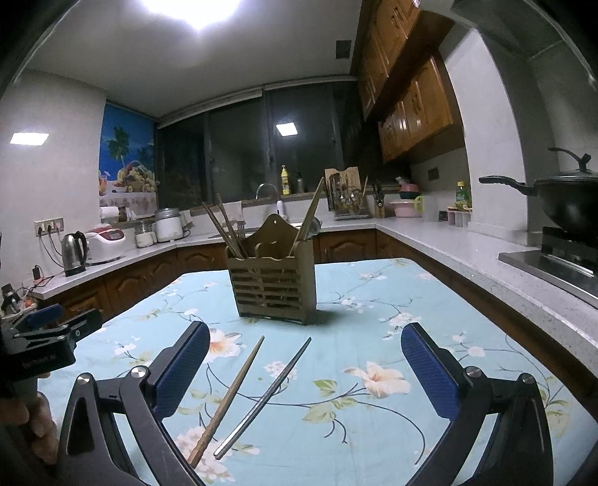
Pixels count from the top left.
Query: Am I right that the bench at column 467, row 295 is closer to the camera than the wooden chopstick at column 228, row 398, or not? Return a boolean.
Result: False
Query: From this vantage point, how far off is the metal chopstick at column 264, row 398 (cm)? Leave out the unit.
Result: 21.2
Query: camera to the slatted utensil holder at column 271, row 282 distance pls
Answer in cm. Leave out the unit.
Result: 38.3
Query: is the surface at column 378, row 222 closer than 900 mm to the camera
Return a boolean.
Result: False
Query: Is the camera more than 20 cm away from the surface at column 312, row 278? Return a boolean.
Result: True
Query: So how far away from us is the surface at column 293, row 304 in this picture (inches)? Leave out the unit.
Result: 14.8
